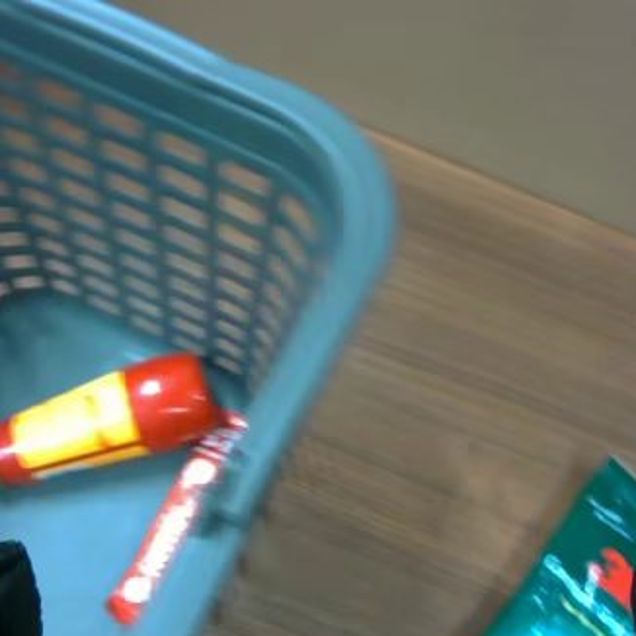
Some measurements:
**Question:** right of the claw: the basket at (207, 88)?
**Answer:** No

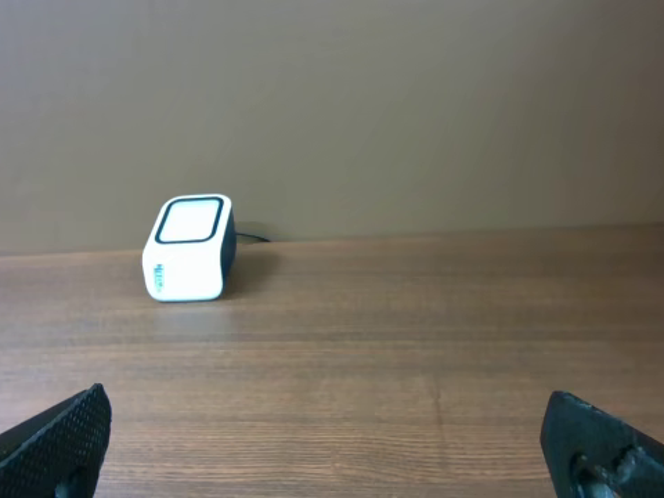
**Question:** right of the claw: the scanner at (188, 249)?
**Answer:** No

